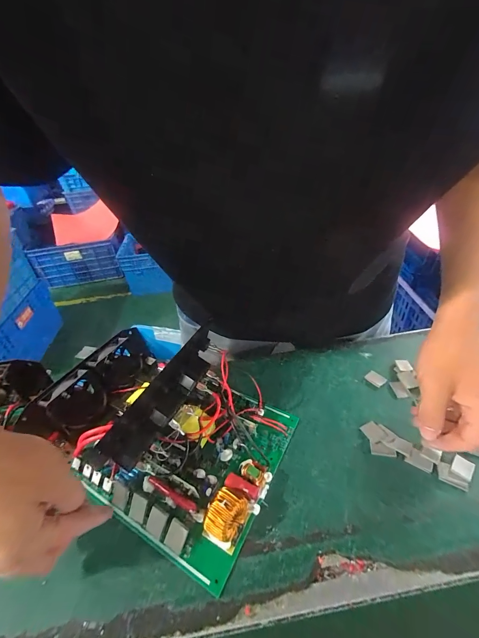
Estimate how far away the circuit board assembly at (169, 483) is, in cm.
33.5
